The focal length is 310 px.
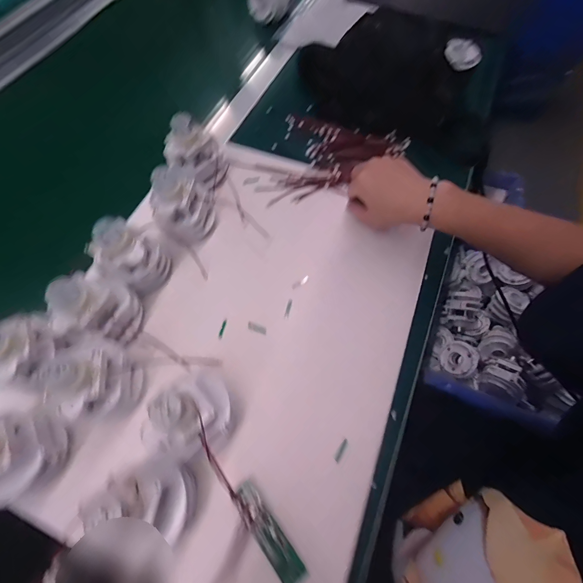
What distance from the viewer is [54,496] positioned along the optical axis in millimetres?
271

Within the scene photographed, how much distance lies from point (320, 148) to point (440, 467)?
19.91 inches

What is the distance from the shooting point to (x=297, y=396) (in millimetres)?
355

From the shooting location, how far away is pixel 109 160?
97.3 cm

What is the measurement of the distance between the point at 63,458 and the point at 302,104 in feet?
1.803

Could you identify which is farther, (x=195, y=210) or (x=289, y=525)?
(x=195, y=210)

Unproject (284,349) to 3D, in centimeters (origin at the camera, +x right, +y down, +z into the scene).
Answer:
(-0.8, 7.0, 37.1)

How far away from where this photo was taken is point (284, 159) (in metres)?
0.440

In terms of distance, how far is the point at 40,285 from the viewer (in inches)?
35.88

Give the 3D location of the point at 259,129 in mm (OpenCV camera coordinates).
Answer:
(-50, -253, 480)

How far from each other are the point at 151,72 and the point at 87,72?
0.171 metres

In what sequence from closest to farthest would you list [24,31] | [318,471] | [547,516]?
1. [318,471]
2. [547,516]
3. [24,31]

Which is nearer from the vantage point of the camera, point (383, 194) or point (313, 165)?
point (383, 194)

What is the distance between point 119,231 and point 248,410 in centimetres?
23.0

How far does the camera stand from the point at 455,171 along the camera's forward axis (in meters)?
0.460

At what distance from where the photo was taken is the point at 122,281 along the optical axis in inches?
12.66

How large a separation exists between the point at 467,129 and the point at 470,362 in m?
0.413

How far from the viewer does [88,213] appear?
0.982 meters

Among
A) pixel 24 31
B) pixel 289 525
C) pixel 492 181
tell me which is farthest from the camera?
pixel 492 181

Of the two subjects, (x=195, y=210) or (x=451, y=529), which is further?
(x=195, y=210)

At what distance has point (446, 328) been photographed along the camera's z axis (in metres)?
0.695

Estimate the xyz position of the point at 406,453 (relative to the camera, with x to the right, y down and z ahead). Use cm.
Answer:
(17.8, 25.2, 47.8)

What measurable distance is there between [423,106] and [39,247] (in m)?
1.050
